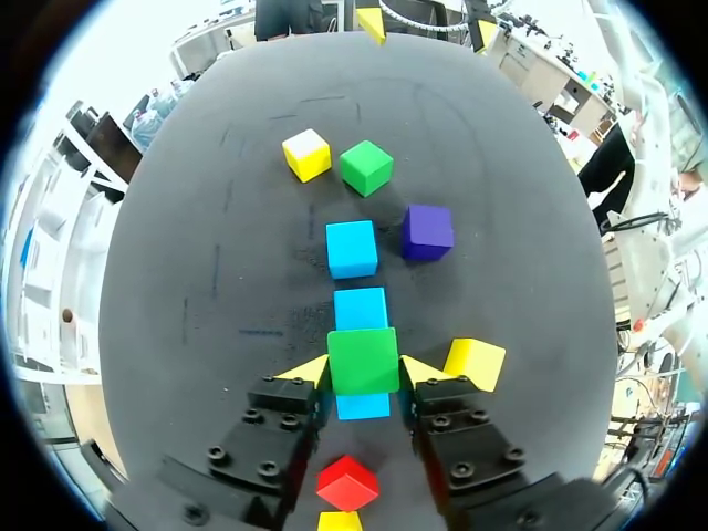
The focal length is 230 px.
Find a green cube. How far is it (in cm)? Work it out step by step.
Pixel: (362, 354)
Edges: (329, 363), (397, 360)
Size in pixels = sqrt((397 - 329)**2 + (363 - 360)**2) = 68 px
Physical size ~ 3.0 cm
Depth = focal length * physical size / size in pixels = 230 * 3.0 / 68 = 10.1 cm
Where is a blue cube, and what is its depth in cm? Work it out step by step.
Pixel: (352, 257)
Edges: (328, 252), (375, 247)
Size in pixels = sqrt((375 - 328)**2 + (252 - 247)**2) = 47 px
Physical size ~ 3.0 cm
Depth = focal length * physical size / size in pixels = 230 * 3.0 / 47 = 14.7 cm
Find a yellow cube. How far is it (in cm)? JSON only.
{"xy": [308, 155], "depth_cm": 16.6}
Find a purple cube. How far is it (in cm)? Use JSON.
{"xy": [428, 235], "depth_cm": 15.0}
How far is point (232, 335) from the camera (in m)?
0.15
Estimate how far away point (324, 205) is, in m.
0.19
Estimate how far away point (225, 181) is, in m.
0.19
